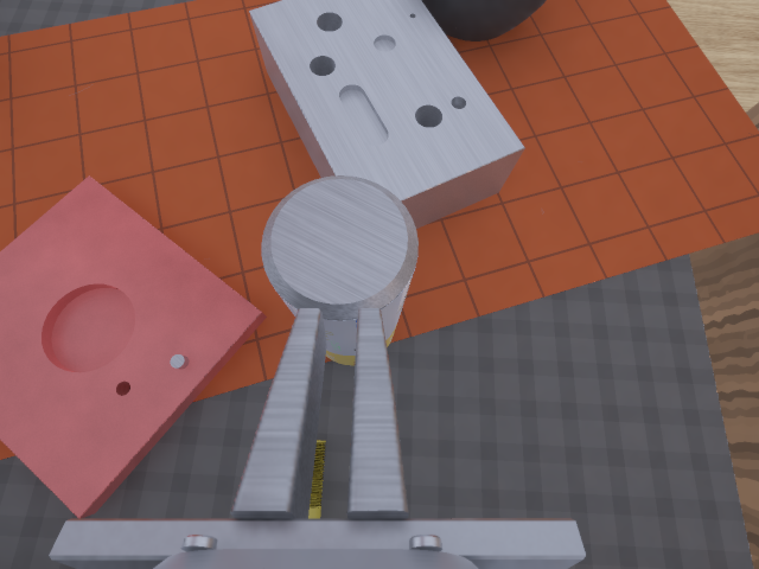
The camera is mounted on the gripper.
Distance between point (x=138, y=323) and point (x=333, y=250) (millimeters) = 176 mm
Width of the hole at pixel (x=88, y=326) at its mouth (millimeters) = 54 mm
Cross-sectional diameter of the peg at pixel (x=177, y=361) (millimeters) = 8 mm
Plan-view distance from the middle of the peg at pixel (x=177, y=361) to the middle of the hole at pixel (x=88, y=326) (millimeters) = 62 mm
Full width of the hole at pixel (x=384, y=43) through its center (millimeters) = 15 mm
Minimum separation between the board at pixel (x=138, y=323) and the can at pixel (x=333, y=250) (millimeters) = 30 mm
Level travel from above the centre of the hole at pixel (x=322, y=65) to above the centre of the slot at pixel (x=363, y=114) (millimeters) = 46 mm
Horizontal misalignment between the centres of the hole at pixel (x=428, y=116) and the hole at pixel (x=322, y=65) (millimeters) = 78 mm
